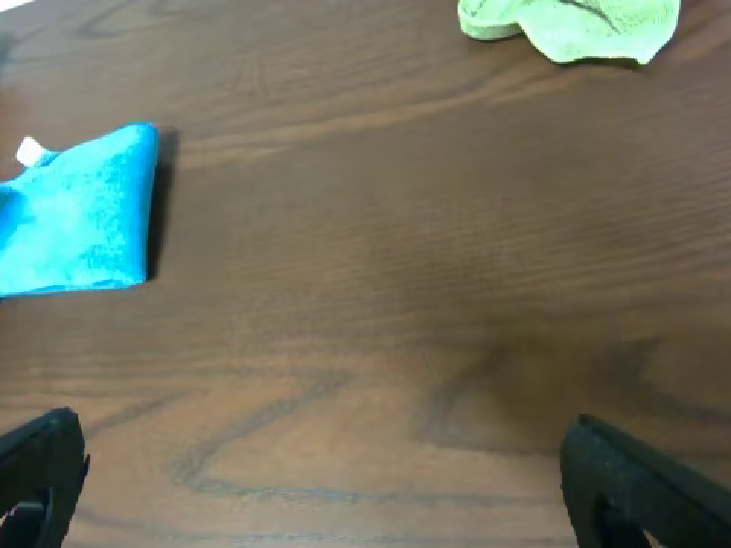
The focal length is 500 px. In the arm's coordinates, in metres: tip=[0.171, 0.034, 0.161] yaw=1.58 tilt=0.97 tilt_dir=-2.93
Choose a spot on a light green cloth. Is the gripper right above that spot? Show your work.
Light green cloth: pixel (576, 29)
Where the gripper would land: (418, 511)
Offset right in the image ~ 0.134 m
Offset up in the image ~ 0.283 m
Image right, in the arm's axes = (cos(yaw), sin(yaw)) = (cos(1.58), sin(1.58)) = (-0.009, 1.000)
Image up, in the arm's axes = (-sin(yaw), cos(yaw)) = (-1.000, -0.009)
Move = offset right * image right + offset up * image up = 0.134 * (-0.009, 1.000) + 0.283 * (-1.000, -0.009) = (-0.284, 0.131) m
Target = tip + move = (0.171, 0.034) + (-0.284, 0.131) = (-0.113, 0.165) m
Distance to move = sqrt((-0.284)**2 + 0.131**2) = 0.313 m
Lined up (within 0.02 m)? 0.313 >= 0.02, so no
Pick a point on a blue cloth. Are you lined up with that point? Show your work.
Blue cloth: pixel (49, 235)
Where the gripper would land: (418, 511)
Offset right in the image ~ -0.232 m
Offset up in the image ~ 0.173 m
Image right, in the arm's axes = (cos(yaw), sin(yaw)) = (cos(1.58), sin(1.58)) = (-0.009, 1.000)
Image up, in the arm's axes = (-sin(yaw), cos(yaw)) = (-1.000, -0.009)
Move = offset right * image right + offset up * image up = -0.232 * (-0.009, 1.000) + 0.173 * (-1.000, -0.009) = (-0.171, -0.234) m
Target = tip + move = (0.171, 0.034) + (-0.171, -0.234) = (0.000, -0.200) m
Distance to move = sqrt((-0.171)**2 + (-0.234)**2) = 0.290 m
Lined up (within 0.02 m)? 0.290 >= 0.02, so no
